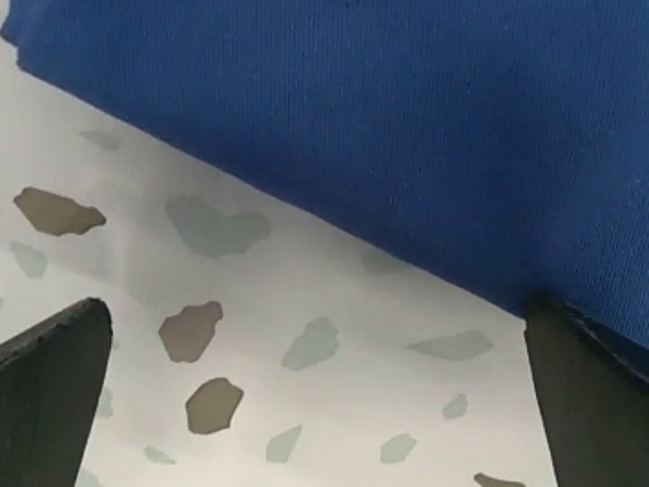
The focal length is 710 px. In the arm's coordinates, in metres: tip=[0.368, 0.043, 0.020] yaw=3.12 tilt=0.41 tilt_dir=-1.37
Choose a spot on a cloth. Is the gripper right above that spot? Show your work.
Cloth: at (562, 17)
Where the gripper would land: (323, 284)
Gap right in the image ≈ 0.043 m
Gap up in the image ≈ 0.061 m
Image right, in the arm's axes = (cos(yaw), sin(yaw)) = (cos(3.12), sin(3.12)) = (-1.000, 0.022)
Image up, in the arm's axes = (-sin(yaw), cos(yaw)) = (-0.022, -1.000)
Move = gap right × image right + gap up × image up = 0.043 × (-1.000, 0.022) + 0.061 × (-0.022, -1.000) = (-0.044, -0.060) m
Target = tip + move = (0.368, 0.043) + (-0.044, -0.060) = (0.324, -0.017) m
Distance to move = √((-0.044)² + (-0.060)²) = 0.074 m
Lined up (within 0.02 m)? 0.074 ≥ 0.02, so no
